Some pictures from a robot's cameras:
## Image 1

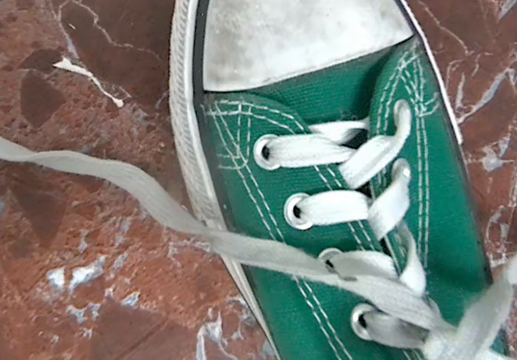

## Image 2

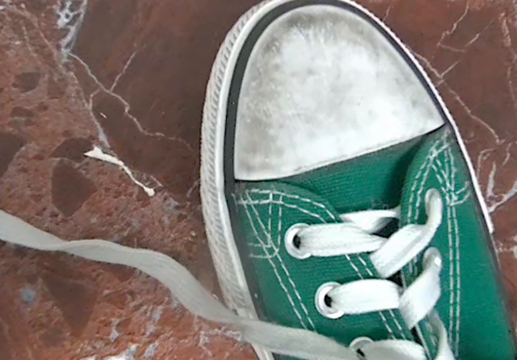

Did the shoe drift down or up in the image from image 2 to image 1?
Up.
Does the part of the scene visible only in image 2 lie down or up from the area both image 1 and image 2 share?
Up.
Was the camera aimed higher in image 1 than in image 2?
No.
